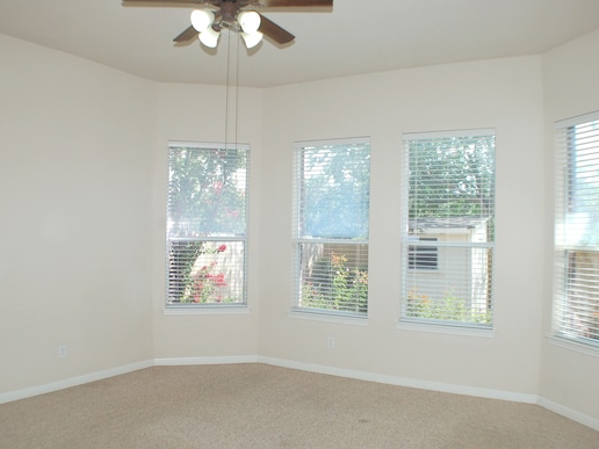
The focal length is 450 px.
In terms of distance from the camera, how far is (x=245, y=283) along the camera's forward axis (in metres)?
4.93

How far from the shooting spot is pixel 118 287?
14.8 ft

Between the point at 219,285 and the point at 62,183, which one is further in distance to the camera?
the point at 219,285

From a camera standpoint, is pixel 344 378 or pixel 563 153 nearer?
pixel 563 153

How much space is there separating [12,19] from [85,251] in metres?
1.97

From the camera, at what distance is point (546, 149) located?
12.2ft

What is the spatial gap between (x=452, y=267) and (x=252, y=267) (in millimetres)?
2072

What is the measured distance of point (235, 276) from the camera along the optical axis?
4.93m

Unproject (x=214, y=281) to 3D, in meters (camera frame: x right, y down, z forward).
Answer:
(-0.92, 0.61, 4.90)

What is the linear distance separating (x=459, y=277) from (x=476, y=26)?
6.93ft

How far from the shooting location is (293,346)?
4731 mm

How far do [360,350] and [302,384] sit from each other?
65 centimetres

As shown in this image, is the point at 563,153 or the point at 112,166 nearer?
the point at 563,153

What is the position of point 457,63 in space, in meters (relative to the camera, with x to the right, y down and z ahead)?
(1.43, -1.46, 4.04)

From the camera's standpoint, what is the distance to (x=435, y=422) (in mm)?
3363

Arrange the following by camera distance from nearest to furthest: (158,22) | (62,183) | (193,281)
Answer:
(158,22) < (62,183) < (193,281)

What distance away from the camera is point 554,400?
3.59m

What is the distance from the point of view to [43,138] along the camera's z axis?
13.1 ft

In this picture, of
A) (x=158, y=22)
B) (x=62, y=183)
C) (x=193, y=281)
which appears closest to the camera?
(x=158, y=22)

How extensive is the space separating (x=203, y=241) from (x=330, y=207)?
1.41 meters

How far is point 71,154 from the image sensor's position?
13.7ft

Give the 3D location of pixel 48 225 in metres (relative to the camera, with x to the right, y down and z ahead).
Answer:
(-2.20, 0.01, 4.01)

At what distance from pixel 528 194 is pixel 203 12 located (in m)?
2.95
